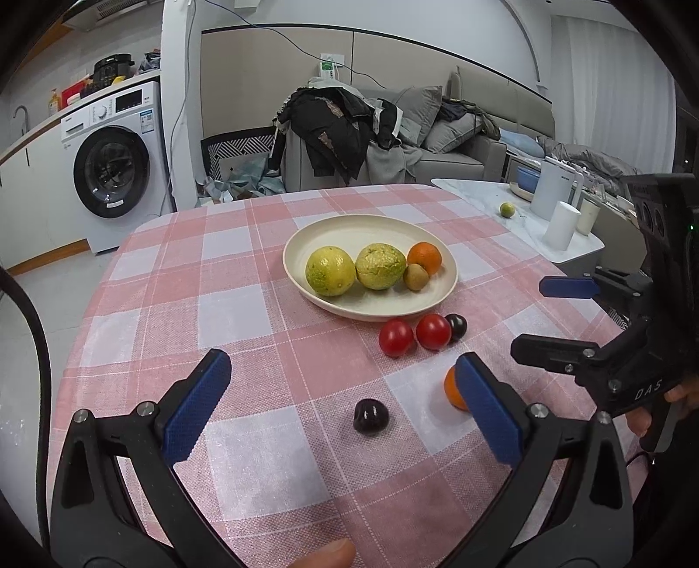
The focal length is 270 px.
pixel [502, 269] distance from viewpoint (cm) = 33.0
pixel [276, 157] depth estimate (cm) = 139.0
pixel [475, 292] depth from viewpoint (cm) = 28.9
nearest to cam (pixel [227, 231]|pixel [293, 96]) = pixel [227, 231]
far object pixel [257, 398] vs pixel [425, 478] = pixel [257, 398]
